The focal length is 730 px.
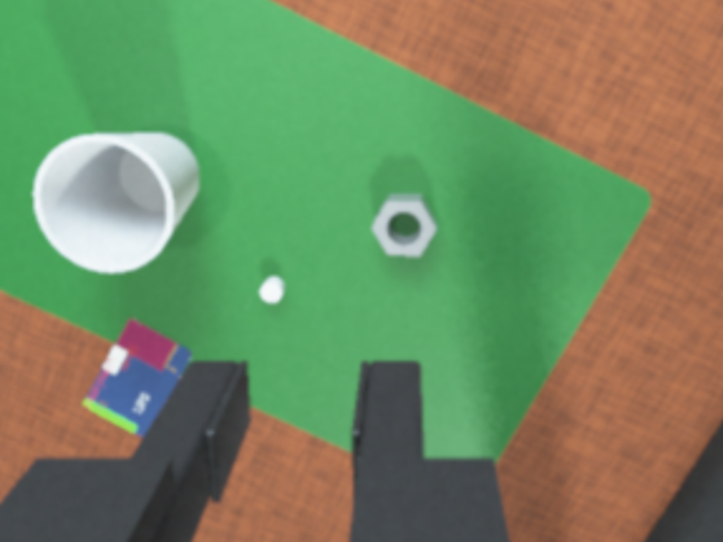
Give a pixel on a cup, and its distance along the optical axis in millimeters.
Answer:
[114, 197], 516 millimeters

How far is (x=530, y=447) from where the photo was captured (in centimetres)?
56.8

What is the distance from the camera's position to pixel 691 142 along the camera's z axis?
0.475 m

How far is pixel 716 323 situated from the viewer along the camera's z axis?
1.696 ft

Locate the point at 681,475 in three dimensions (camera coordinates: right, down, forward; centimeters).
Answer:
(24.6, 15.5, 56.1)

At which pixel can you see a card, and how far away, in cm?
[137, 376], 58.2 cm

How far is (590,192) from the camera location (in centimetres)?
49.4

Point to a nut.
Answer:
[396,240]

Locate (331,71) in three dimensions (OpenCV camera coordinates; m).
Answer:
(-0.021, -0.136, 0.486)

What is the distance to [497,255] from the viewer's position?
518 mm

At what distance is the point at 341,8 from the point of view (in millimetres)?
472

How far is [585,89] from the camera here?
1.546 ft

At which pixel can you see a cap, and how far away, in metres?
(273, 288), 0.533 metres

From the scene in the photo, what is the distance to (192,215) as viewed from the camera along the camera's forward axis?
0.533m
